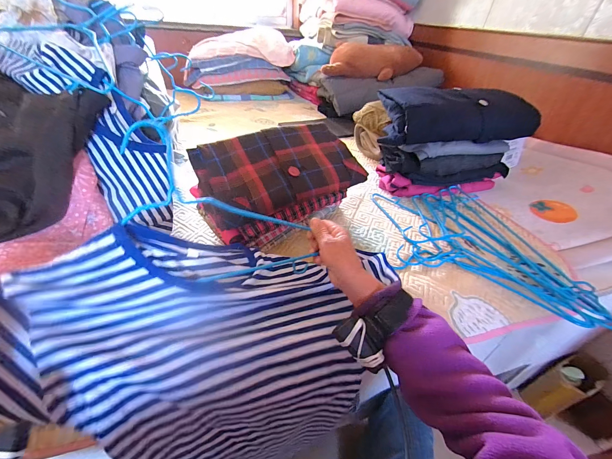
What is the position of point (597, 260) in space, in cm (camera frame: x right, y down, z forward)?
(70.9, 7.5, 65.4)

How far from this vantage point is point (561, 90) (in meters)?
0.895

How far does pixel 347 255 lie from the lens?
0.377 meters

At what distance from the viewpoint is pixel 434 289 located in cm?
48.0

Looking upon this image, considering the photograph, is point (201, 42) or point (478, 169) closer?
point (478, 169)

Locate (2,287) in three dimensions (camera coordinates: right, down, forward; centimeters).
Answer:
(-33.6, 6.5, 29.9)

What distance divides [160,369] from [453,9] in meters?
1.796

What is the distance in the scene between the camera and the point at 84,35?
0.588 meters

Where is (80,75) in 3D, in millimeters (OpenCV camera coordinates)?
(-439, -300, 524)

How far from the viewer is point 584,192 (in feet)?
2.528

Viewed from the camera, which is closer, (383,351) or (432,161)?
(383,351)

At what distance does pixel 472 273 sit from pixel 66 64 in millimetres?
885

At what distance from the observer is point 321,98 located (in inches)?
55.34

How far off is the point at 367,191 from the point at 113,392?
68.6 centimetres

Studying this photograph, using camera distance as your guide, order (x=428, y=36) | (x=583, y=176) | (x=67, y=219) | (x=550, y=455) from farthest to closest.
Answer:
(x=428, y=36), (x=583, y=176), (x=67, y=219), (x=550, y=455)

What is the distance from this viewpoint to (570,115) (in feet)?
2.904

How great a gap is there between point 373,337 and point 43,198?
0.568m

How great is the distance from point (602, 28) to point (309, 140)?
3.380ft

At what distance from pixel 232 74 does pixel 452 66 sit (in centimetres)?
118.1

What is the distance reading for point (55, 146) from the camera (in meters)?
0.437

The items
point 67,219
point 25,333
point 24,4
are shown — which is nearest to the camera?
point 25,333

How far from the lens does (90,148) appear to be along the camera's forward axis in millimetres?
505

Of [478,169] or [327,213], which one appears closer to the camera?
[327,213]
